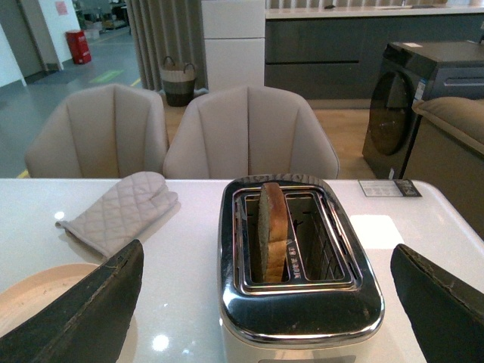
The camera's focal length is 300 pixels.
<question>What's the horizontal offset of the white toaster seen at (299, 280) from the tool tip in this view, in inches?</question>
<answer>1.8 inches right</answer>
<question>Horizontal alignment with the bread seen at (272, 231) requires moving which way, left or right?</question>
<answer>Right</answer>
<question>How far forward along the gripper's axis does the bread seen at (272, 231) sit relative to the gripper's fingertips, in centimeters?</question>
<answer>16.3 centimeters</answer>
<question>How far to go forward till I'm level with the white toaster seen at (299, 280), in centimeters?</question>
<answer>12.7 centimeters</answer>
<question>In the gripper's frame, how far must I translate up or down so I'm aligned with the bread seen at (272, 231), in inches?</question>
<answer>4.8 inches down</answer>
